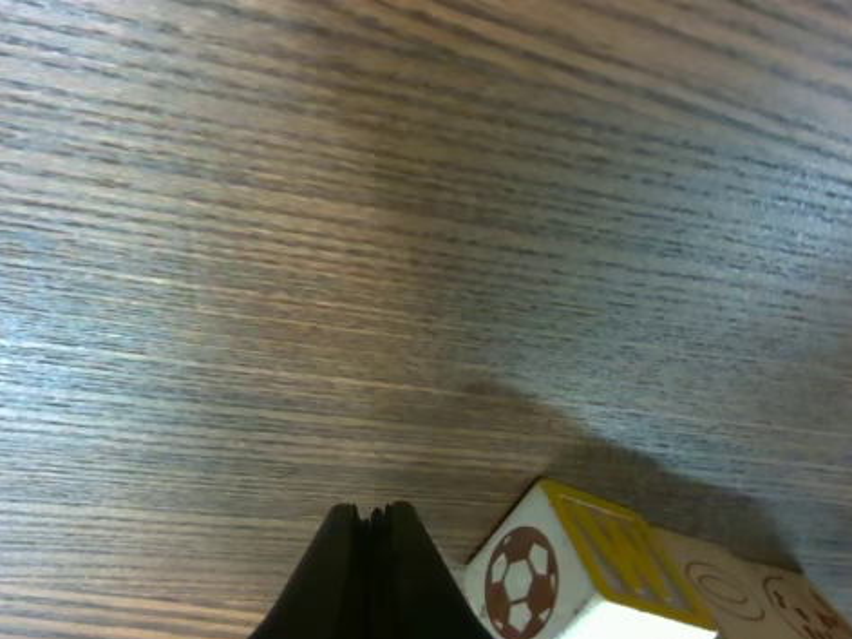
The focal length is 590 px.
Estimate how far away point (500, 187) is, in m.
0.09
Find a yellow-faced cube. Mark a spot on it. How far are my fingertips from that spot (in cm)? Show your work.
Where the fingertips would meet: at (370, 535), depth ~ 9.5 cm
Yellow-faced cube: at (577, 587), depth ~ 10.0 cm
Forward = object depth - fingertip depth = 10.0 - 9.5 = 0.5 cm
Right of the fingertips ~ 3.5 cm
Down from the fingertips ~ 1.1 cm
Total distance = sqrt(forward**2 + right**2 + down**2) = sqrt(0.5**2 + 3.5**2 + 1.1**2) = 3.7 cm
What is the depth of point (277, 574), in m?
0.13
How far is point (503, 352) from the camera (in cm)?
10.7
